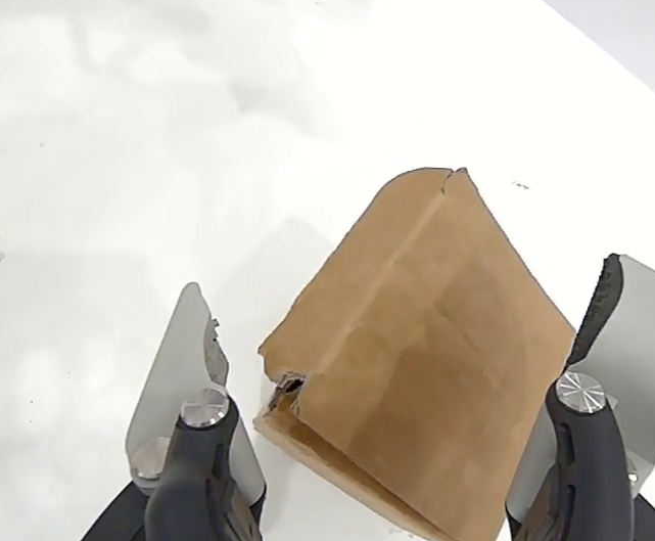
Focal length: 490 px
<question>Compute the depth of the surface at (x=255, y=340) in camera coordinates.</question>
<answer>22.8 centimetres.</answer>
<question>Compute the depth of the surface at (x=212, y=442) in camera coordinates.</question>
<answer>That's 8.6 centimetres.</answer>
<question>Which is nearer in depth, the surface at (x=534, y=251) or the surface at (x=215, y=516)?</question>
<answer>The surface at (x=215, y=516), I think.</answer>
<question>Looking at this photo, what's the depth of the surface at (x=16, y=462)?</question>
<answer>Approximately 20.2 centimetres.</answer>
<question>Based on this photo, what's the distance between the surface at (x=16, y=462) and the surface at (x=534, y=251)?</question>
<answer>25.1 centimetres</answer>
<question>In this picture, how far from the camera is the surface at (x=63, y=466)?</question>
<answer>20.3 centimetres, roughly.</answer>
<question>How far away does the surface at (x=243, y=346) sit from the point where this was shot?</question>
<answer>It's roughly 22.6 centimetres from the lens.</answer>
